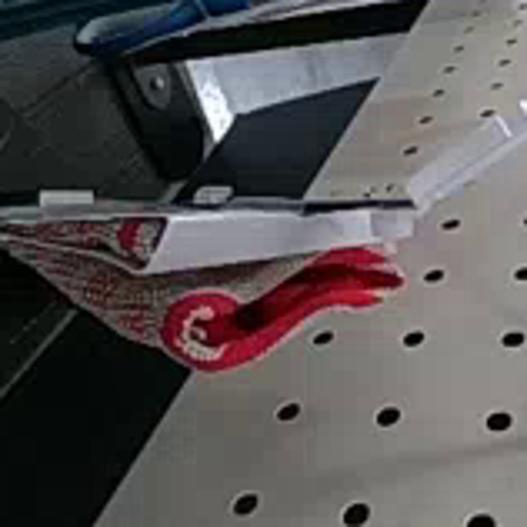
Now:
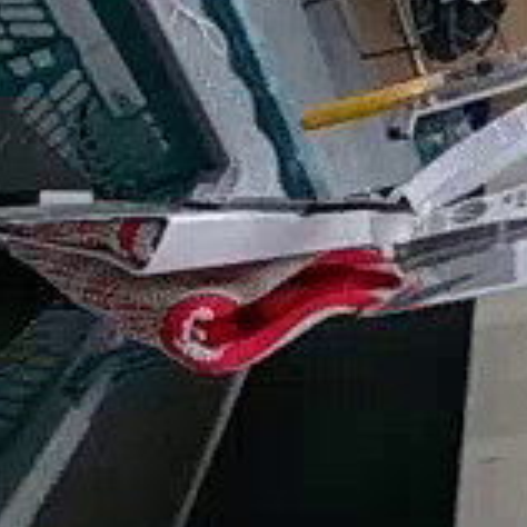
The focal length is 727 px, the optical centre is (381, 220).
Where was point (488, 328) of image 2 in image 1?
[378, 104]
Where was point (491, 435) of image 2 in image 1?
[343, 177]
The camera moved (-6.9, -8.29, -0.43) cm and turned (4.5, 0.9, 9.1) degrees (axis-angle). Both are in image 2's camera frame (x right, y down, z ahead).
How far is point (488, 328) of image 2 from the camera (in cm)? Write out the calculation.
In image 1: (378, 104)
Lens distortion: small
Without the rotation = (378, 104) rotated by (-4.5, -0.9, -9.1) degrees = (353, 164)
Parallax in y = 164 - 328 = -164 px
Pixels from centre = 164 - 220 = -56 px
Depth = (focal length * move down - pixels from centre * move ahead) / parallax = (727 * (-8.29) - (-56) * (-0.43)) / (-164) = (-6026.83 - 24.08) / (-164) = -6050.91 / (-164) = 36.9 cm
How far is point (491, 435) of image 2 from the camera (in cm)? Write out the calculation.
In image 1: (343, 177)
Lens distortion: small
Without the rotation = (343, 177) rotated by (-4.5, -0.9, -9.1) degrees = (330, 241)
Parallax in y = 241 - 435 = -194 px
Pixels from centre = 241 - 220 = 21 px
Depth = (focal length * move down - pixels from centre * move ahead) / parallax = (727 * (-8.29) - 21 * (-0.43)) / (-194) = (-6026.83 - (-9.03)) / (-194) = -6017.8 / (-194) = 31.0 cm
